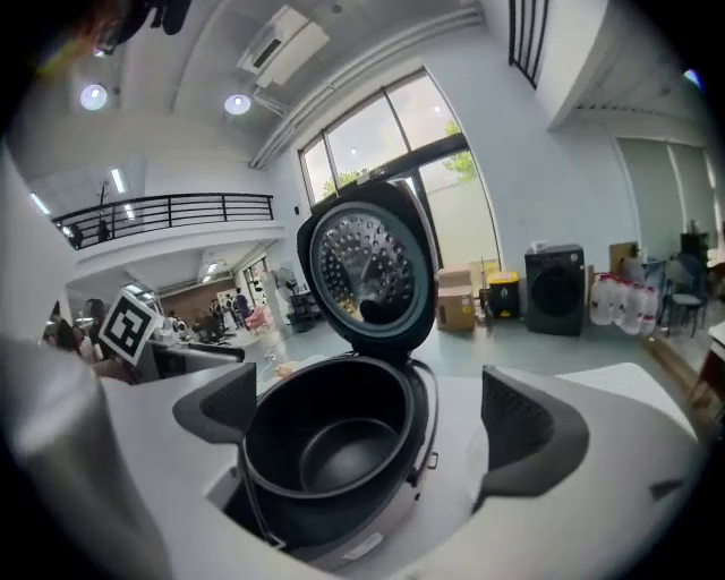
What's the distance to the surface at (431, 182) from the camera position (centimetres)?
Looks like 244.3 cm.
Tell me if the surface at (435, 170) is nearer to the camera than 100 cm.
nope
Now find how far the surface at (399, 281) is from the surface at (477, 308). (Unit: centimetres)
265.7 cm
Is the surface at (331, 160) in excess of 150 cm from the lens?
yep
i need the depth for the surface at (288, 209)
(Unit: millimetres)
I'd say 3997 mm.
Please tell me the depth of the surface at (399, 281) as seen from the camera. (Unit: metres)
The depth is 0.242 m.
